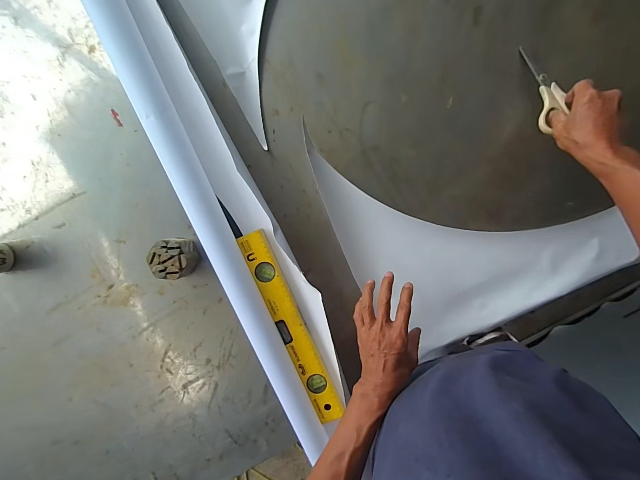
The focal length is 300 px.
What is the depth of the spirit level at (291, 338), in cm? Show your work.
Edges: (249, 234), (334, 419)
Physical size ≈ 38.5 cm
Size in the image = √((334 − 249)² + (419 − 234)²) = 204 px
Depth = focal length × physical size ÷ size in the image = 300 × 38.5 ÷ 204 = 56.6 cm
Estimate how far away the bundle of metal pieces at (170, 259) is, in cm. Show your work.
Edges: (146, 259), (200, 259)
Physical size ≈ 9.9 cm
Size in the image = 200 − 146 = 54 px
Depth = focal length × physical size ÷ size in the image = 300 × 9.9 ÷ 54 = 55.0 cm
